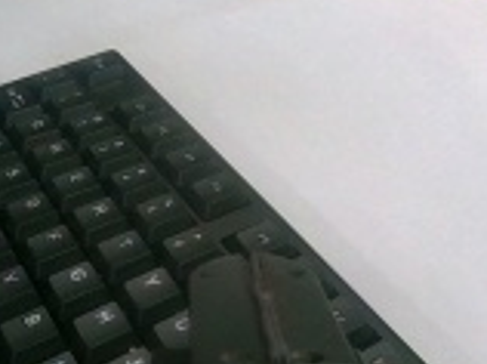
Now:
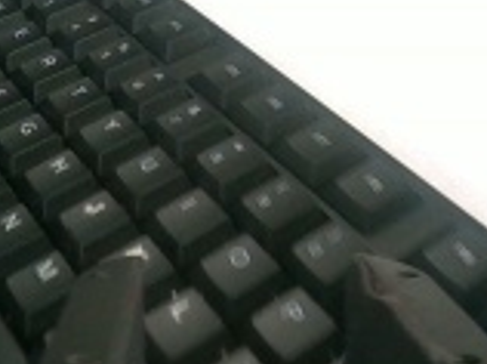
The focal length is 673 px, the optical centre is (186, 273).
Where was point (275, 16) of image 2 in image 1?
[303, 173]
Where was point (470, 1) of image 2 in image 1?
[478, 175]
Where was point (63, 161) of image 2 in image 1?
[108, 312]
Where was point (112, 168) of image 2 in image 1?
[150, 321]
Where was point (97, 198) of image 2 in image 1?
[136, 353]
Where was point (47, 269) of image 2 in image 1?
out of view
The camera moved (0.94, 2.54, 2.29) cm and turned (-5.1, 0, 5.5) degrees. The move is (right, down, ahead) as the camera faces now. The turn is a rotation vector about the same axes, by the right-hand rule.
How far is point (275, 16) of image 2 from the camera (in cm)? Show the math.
In image 1: (303, 173)
Lens distortion: small
Corrected for the turn = (303, 173) rotated by (5.1, 0, -5.5) degrees = (292, 100)
Parallax in y = 100 - 16 = 84 px
Pixels from centre = 100 - 273 = -173 px
Depth = (focal length * move down - pixels from centre * move ahead) / parallax = (673 * 2.54 - (-173) * 2.29) / 84 = (1709.42 - (-396.17)) / 84 = 2105.59 / 84 = 25.1 cm
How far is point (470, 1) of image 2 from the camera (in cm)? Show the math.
In image 1: (478, 175)
Lens distortion: small
Corrected for the turn = (478, 175) rotated by (5.1, 0, -5.5) degrees = (470, 85)
Parallax in y = 85 - 1 = 84 px
Pixels from centre = 85 - 273 = -188 px
Depth = (focal length * move down - pixels from centre * move ahead) / parallax = (673 * 2.54 - (-188) * 2.29) / 84 = (1709.42 - (-430.52)) / 84 = 2139.94 / 84 = 25.5 cm
